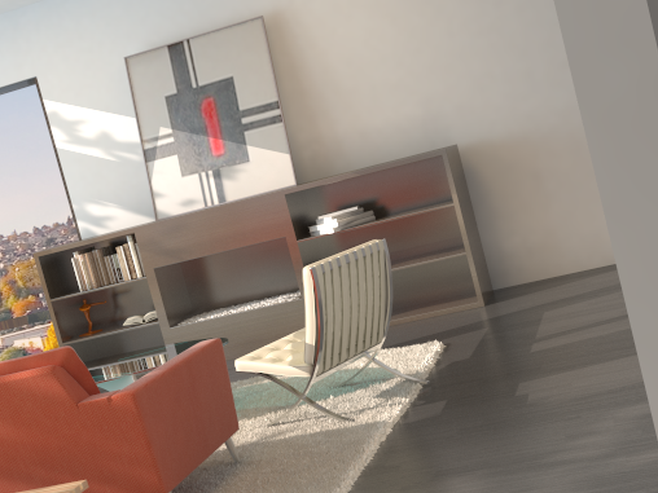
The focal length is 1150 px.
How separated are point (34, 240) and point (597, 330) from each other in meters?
5.35

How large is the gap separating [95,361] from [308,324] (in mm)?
1949

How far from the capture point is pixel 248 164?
8.89 metres

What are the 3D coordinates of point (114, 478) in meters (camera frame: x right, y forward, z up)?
(-0.85, 4.55, -0.92)

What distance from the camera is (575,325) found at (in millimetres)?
6733

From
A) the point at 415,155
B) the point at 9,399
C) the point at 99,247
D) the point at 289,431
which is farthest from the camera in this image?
the point at 99,247

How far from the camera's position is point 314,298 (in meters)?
5.58

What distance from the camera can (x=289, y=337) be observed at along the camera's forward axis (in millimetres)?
6305

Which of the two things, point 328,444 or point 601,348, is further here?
point 601,348

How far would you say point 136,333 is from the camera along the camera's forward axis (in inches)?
375

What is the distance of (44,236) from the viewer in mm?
9864

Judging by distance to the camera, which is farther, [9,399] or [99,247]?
[99,247]

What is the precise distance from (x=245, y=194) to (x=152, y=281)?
0.98 m

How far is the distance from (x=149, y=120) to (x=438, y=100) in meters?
2.29

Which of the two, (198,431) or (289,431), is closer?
(198,431)

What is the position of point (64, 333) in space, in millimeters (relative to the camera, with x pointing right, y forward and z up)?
(-2123, 9170, -695)

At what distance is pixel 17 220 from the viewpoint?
9.90 metres

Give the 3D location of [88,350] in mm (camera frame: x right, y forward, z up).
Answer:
(-1993, 9489, -859)

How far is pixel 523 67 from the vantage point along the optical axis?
8597 millimetres

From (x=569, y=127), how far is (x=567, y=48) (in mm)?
5756

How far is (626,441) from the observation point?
14.2 ft

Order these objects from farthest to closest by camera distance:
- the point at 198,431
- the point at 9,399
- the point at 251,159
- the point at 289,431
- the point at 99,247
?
the point at 99,247 > the point at 251,159 > the point at 289,431 > the point at 198,431 > the point at 9,399

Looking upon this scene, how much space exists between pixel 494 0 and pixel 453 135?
1.04 meters
